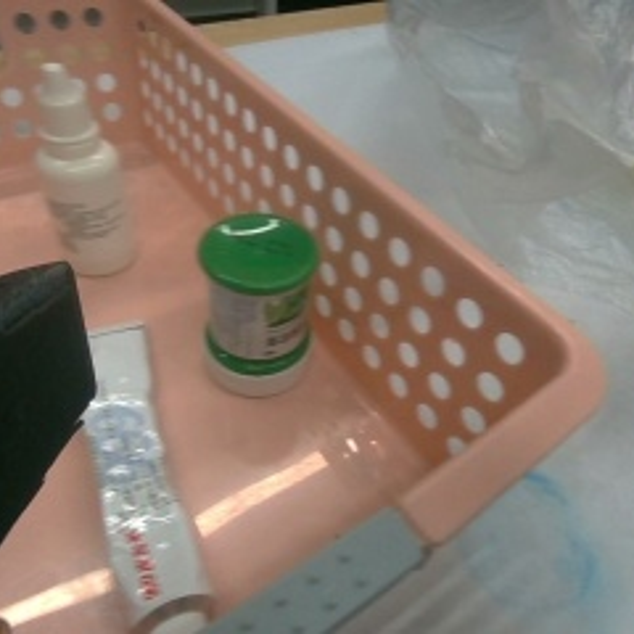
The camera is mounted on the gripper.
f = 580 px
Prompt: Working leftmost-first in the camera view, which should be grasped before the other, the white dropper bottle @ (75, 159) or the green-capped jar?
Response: the white dropper bottle

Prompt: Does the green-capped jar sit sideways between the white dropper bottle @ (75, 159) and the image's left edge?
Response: no

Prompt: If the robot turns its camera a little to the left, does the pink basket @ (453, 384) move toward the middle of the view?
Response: no

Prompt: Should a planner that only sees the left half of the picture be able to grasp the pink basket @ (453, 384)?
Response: no

